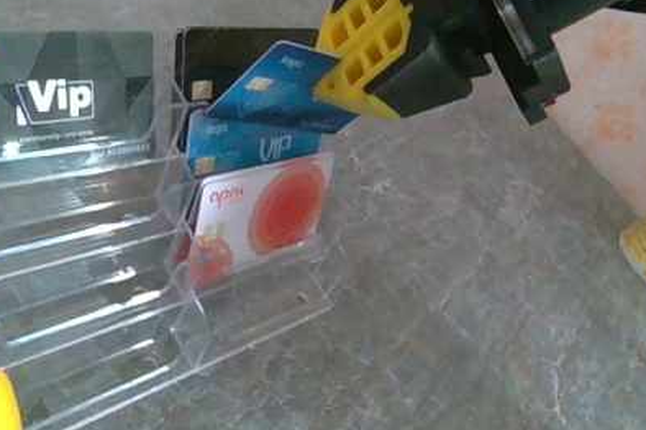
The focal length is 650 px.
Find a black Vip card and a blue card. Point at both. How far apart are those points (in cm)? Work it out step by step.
Black Vip card: at (28, 92), depth: about 23.4 cm
Blue card: at (272, 96), depth: about 28.1 cm
Offset in the image plane: about 8.5 cm
Depth offset = 28.1 - 23.4 = 4.7 cm
Total distance = sqrt(offset in the image plane^2 + depth offset^2) = sqrt(8.5^2 + 4.7^2) = 9.7 cm
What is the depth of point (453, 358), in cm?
39.6
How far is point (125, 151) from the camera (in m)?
0.268
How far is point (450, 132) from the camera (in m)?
0.593
